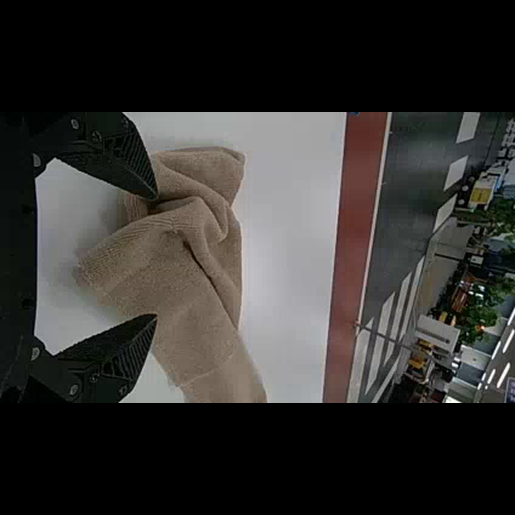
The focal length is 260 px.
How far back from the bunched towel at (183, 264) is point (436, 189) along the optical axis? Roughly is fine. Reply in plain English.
by 4.7 metres
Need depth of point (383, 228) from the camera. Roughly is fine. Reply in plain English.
It's roughly 3.3 metres from the lens.
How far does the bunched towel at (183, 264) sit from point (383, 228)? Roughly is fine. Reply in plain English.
3.5 metres
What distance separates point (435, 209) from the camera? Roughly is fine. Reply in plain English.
Approximately 5.3 metres.
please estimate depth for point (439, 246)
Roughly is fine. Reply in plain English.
Its depth is about 6.2 metres.
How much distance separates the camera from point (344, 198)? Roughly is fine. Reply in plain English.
Maybe 2.3 metres.
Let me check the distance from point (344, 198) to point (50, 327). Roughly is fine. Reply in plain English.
~2.4 metres
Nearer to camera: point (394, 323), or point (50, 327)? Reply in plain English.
Point (50, 327), I think.
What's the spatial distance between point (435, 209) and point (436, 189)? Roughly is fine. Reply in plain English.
~0.5 metres
